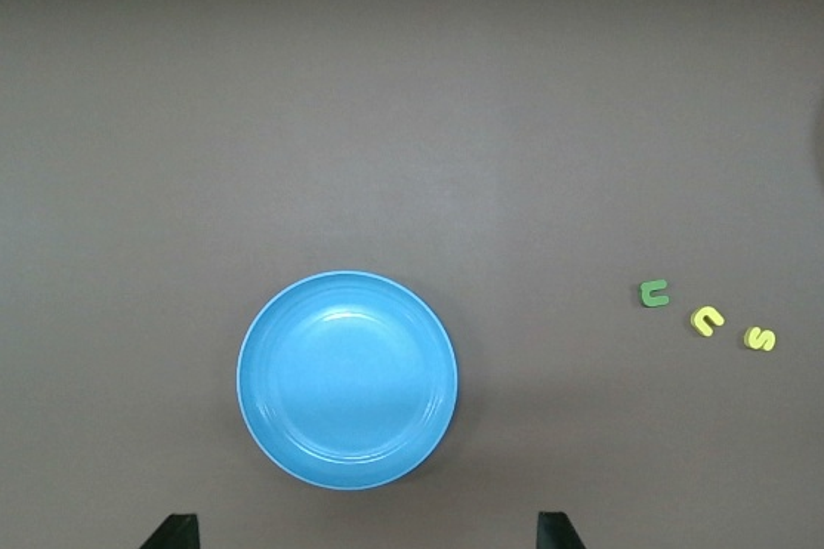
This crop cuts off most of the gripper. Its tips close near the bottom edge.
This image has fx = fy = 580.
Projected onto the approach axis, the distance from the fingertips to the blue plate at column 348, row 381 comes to 36 cm.
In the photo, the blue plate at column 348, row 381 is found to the left of the gripper.
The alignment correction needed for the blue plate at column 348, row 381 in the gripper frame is 4 cm to the left and 4 cm down.
